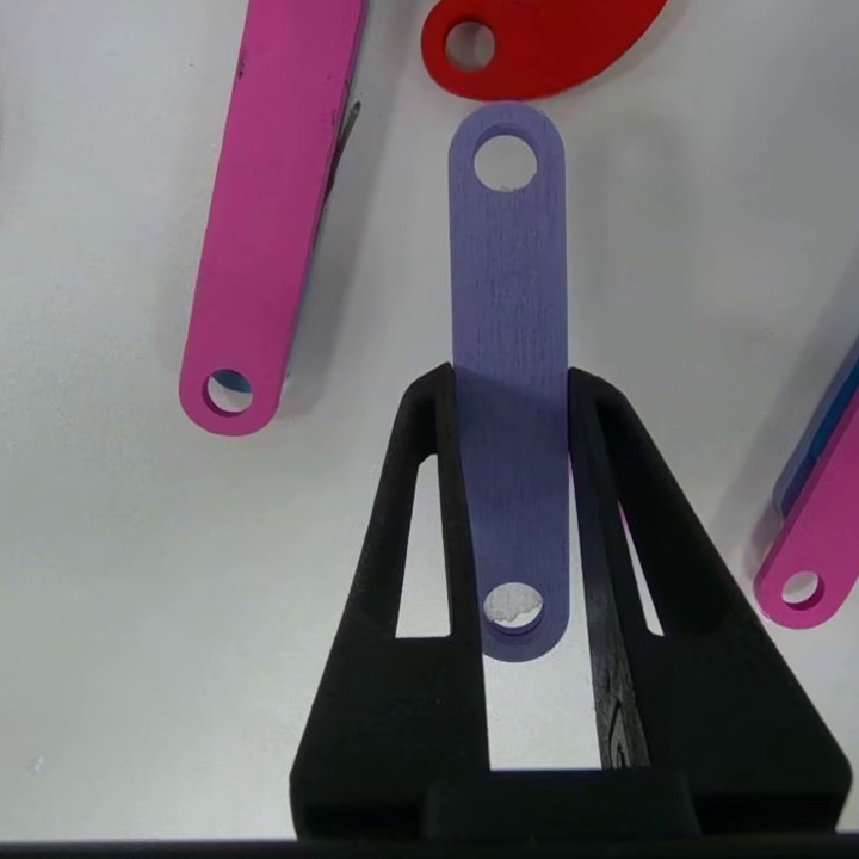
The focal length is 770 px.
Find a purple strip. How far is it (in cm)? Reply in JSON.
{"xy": [508, 274], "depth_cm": 12.0}
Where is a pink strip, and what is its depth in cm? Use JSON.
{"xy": [272, 215], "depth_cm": 14.6}
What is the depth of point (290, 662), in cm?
18.1
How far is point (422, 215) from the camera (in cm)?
15.6
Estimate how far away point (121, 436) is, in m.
0.165
